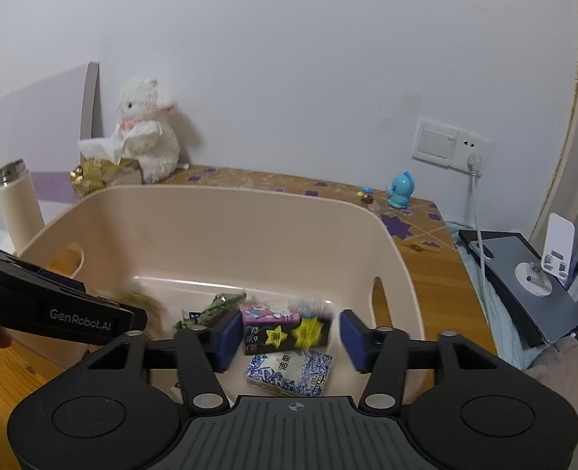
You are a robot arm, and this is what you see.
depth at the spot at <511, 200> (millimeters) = 554
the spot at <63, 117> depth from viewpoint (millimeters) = 565
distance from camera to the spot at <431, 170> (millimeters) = 569
